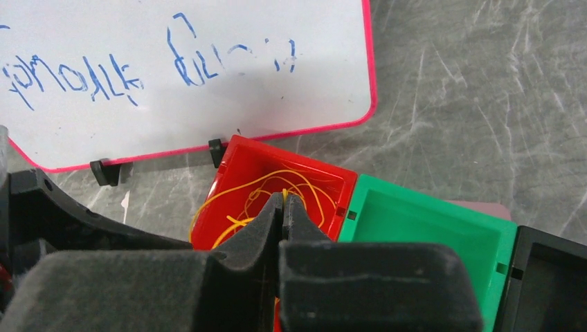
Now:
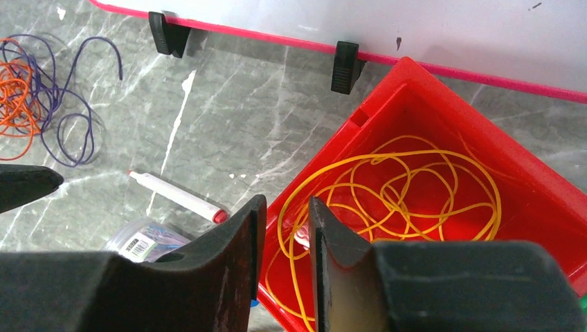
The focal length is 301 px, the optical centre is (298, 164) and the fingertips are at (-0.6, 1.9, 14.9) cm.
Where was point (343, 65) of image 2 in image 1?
[217, 153]
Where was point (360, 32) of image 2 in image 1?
[219, 132]
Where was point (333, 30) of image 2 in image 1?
[206, 136]
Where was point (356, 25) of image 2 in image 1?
[216, 130]
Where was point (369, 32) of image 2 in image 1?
[224, 131]
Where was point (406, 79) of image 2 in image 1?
[236, 145]
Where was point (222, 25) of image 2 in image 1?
[141, 155]
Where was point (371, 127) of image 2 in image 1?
[233, 174]
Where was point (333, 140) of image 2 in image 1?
[213, 188]
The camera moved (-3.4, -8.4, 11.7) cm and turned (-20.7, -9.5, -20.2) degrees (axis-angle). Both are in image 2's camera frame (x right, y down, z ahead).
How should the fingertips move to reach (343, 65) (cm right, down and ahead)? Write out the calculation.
Match in image 1: (217, 153)
Lens distortion: small
With the camera's turn undone = (217, 153) rotated by (20.7, 9.5, 20.2) degrees = (292, 20)
Shift in x = 292 - 343 = -51 px
Pixels from centre = 292 - 298 = -6 px
Depth = (focal length × move right - pixels from centre × move ahead) / shift = (301 × (-3.4) - (-6) × 11.7) / (-51) = (-1023.4 - (-70.2)) / (-51) = -953.2 / (-51) = 18.7 cm
Right of the camera = (x - centre x) × depth / focal length = (343 - 298) × 18.7 / 301 = 2.8 cm
Down from the camera = (y - centre y) × depth / focal length = (65 - 164) × 18.7 / 301 = -6.2 cm
Offset = (right, down, depth) - fingertips = (2.8, -6.2, 18.7) - (-0.6, 1.9, 14.9) = (3.4, -8.1, 3.8) cm
If I closed now, would that point be between the fingertips? no
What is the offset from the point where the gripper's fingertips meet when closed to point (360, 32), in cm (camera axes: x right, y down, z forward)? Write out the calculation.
Match in image 1: (219, 132)
Lens distortion: small
With the camera's turn undone = (219, 132) rotated by (20.7, 9.5, 20.2) degrees = (301, -3)
Shift in x = 301 - 360 = -59 px
Pixels from centre = 301 - 298 = 3 px
Depth = (focal length × move right - pixels from centre × move ahead) / shift = (301 × (-3.4) - 3 × 11.7) / (-59) = (-1023.4 - 35.1) / (-59) = -1058.5 / (-59) = 17.9 cm
Right of the camera = (x - centre x) × depth / focal length = (360 - 298) × 17.9 / 301 = 3.7 cm
Down from the camera = (y - centre y) × depth / focal length = (32 - 164) × 17.9 / 301 = -7.8 cm
Offset = (right, down, depth) - fingertips = (3.7, -7.8, 17.9) - (-0.6, 1.9, 14.9) = (4.3, -9.7, 3.0) cm
If I closed now, would that point be between the fingertips? no
